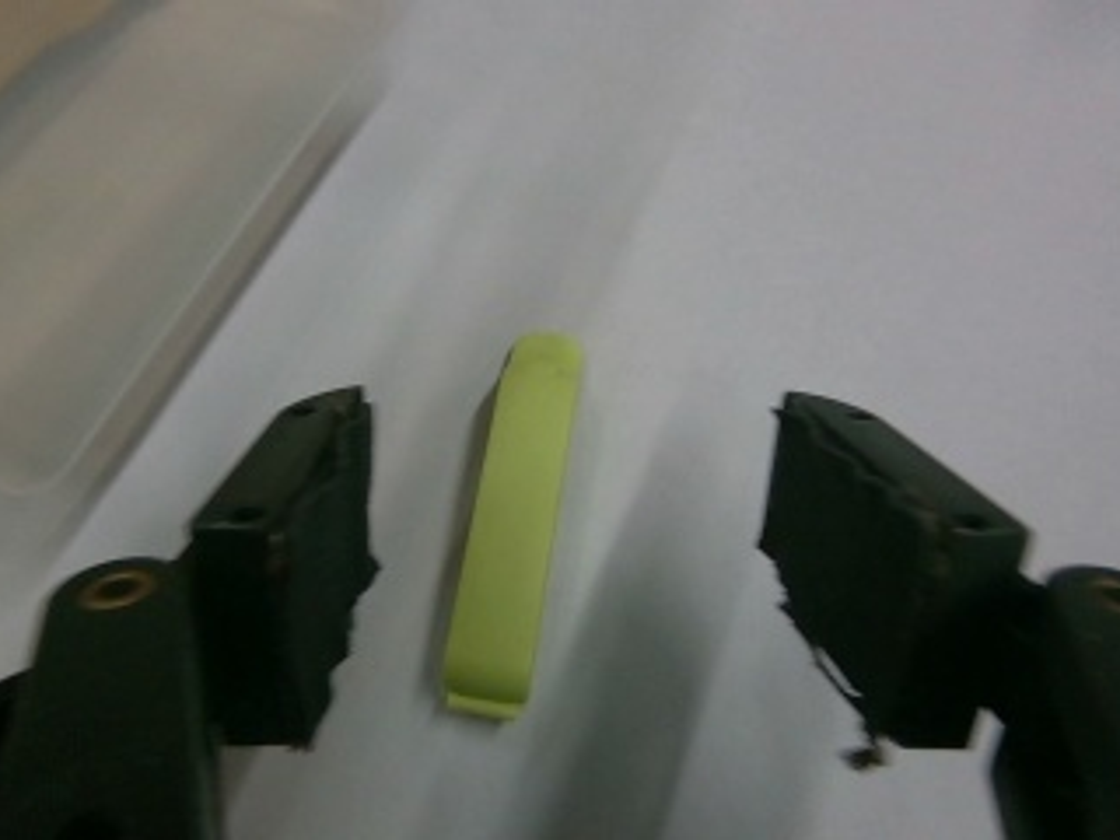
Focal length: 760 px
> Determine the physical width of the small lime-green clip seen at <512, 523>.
It measures about 1.4 cm.
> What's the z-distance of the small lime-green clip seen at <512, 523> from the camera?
Estimated at 11.4 cm.
